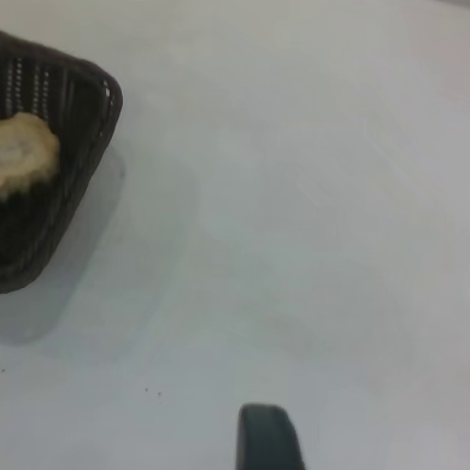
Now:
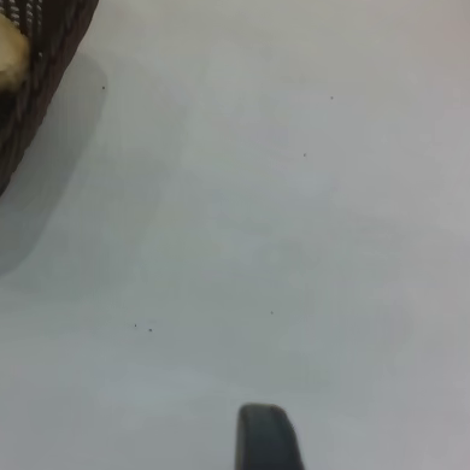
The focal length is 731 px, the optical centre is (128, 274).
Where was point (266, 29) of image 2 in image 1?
[266, 120]
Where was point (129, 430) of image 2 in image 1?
out of view
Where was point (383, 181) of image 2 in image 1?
[365, 262]
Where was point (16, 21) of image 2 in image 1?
[48, 121]
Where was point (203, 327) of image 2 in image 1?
[205, 392]
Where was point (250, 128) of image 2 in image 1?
[249, 212]
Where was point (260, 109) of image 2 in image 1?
[259, 194]
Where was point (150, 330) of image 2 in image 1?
[159, 394]
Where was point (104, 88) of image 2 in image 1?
[122, 175]
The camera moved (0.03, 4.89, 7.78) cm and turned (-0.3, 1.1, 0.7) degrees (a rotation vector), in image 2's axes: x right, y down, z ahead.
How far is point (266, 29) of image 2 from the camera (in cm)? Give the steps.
Same point in image 1: (266, 120)
Lens distortion: small
Without the rotation = (266, 120) rotated by (0.3, -1.1, -0.7) degrees = (250, 115)
Parallax in y = 115 - 29 = 86 px
Pixels from centre = 115 - 274 = -159 px
Depth = (focal length · move down - pixels from centre · move ahead) / parallax = (731 · 4.89 - (-159) · 7.78) / 86 = (3574.59 - (-1237.02)) / 86 = 4811.61 / 86 = 55.9 cm
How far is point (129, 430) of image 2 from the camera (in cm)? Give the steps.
Same point in image 1: out of view, so can't triangulate
Depth by eye ≈ 42.6 cm
